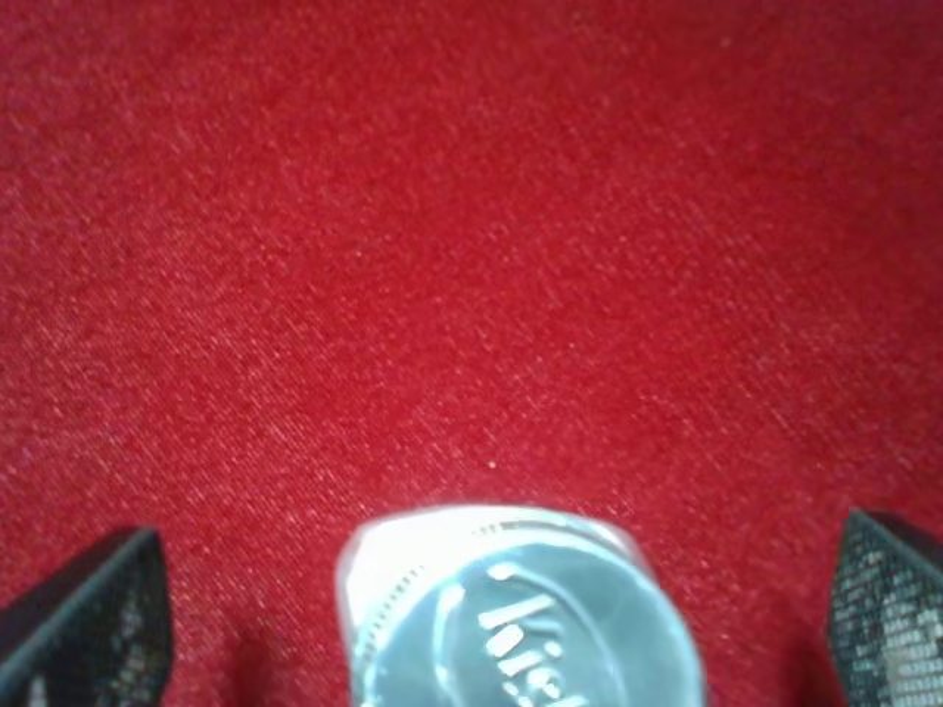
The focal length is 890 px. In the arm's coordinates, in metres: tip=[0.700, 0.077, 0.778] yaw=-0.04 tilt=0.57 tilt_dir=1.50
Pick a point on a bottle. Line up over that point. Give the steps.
Bottle: pixel (509, 610)
Spot straight below the gripper: (493, 579)
Error right in the image ≈ -0.001 m
Error up in the image ≈ 0.000 m
Image right, in the arm's axes = (cos(yaw), sin(yaw)) = (cos(-0.04), sin(-0.04)) = (0.999, -0.040)
Image up, in the arm's axes = (-sin(yaw), cos(yaw)) = (0.040, 0.999)
Move = error right * image right + error up * image up = -0.001 * (0.999, -0.040) + 0.000 * (0.040, 0.999) = (-0.001, 0.000) m
Goal = tip + move = (0.700, 0.077) + (-0.001, 0.000) = (0.699, 0.077) m
Distance to move = sqrt((-0.001)^2 + 0.000^2) = 0.001 m
Lined up already (within 0.02 m)? 0.001 < 0.02, so yes
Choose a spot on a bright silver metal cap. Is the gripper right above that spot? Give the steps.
Bright silver metal cap: pixel (545, 648)
Spot straight below the gripper: (493, 579)
Error right in the image ≈ 0.002 m
Error up in the image ≈ -0.003 m
Image right, in the arm's axes = (cos(yaw), sin(yaw)) = (cos(-0.04), sin(-0.04)) = (0.999, -0.040)
Image up, in the arm's axes = (-sin(yaw), cos(yaw)) = (0.040, 0.999)
Move = error right * image right + error up * image up = 0.002 * (0.999, -0.040) + (-0.003) * (0.040, 0.999) = (0.002, -0.003) m
Goal = tip + move = (0.700, 0.077) + (0.002, -0.003) = (0.702, 0.074) m
Distance to move = sqrt(0.002^2 + (-0.003)^2) = 0.004 m
Lined up (within 0.02 m)? 0.004 < 0.02, so yes
